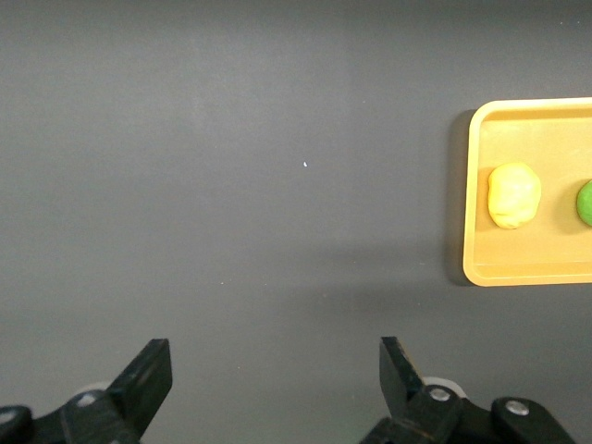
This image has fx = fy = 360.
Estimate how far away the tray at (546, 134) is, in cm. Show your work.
Actual size: about 26.0 cm
Opposite edges: (527, 100), (527, 283)
Size in pixels = 283 - 100 = 183 px
Depth = focal length * actual size / size in pixels = 360 * 26.0 / 183 = 51.1 cm
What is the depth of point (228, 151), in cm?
51.4
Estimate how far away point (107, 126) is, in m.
0.507
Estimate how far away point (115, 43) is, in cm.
48.8
